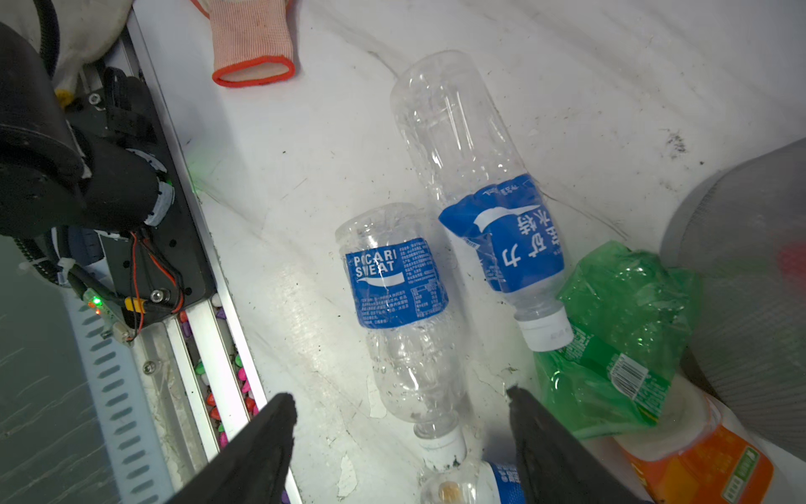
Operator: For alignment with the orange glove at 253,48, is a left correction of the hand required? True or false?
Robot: true
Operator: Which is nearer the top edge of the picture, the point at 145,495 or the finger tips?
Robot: the finger tips
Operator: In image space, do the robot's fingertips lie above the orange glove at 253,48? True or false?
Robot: false
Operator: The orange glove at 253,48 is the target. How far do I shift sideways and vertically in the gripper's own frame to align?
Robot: 4.8 inches left, 4.7 inches up
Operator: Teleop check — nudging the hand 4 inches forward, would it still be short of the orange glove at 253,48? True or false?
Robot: true
